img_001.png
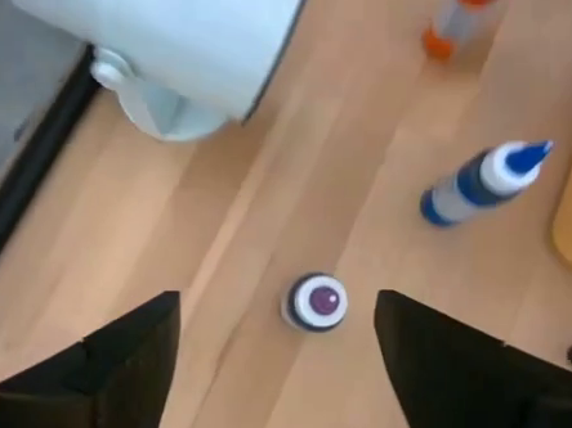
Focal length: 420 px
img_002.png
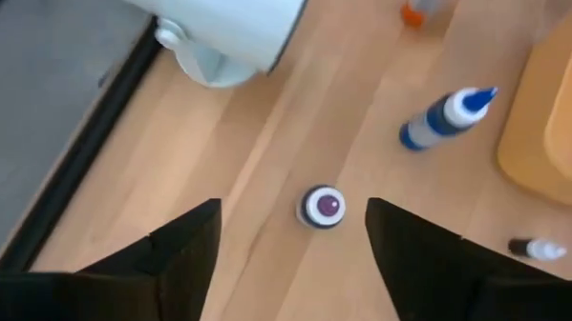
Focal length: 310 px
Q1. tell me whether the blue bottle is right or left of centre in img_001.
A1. right

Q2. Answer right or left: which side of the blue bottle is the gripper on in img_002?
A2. left

